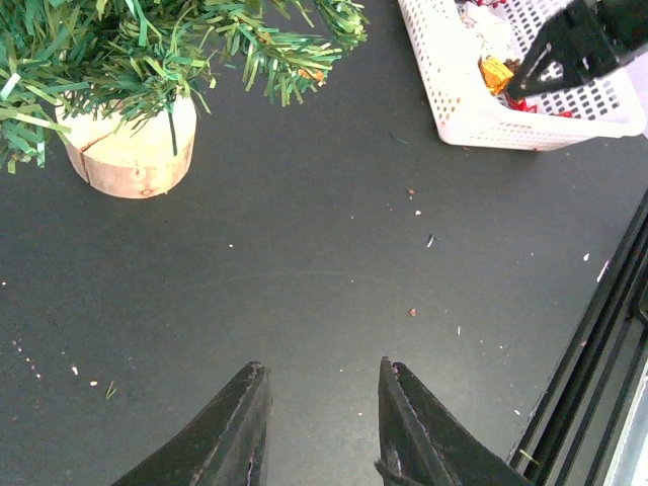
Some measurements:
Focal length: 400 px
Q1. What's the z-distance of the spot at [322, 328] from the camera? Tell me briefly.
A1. The spot at [322, 328] sits about 34.1 cm away.

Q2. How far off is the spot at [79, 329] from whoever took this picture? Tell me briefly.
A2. Estimated at 27.5 cm.

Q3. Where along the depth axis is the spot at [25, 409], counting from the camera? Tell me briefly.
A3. About 25.0 cm from the camera.

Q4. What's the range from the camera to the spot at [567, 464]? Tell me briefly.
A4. Depth: 38.8 cm.

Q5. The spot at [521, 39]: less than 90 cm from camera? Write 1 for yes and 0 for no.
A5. 1

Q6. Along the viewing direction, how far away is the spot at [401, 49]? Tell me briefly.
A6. The spot at [401, 49] sits about 50.6 cm away.

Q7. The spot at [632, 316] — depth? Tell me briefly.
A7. It's 49.8 cm away.

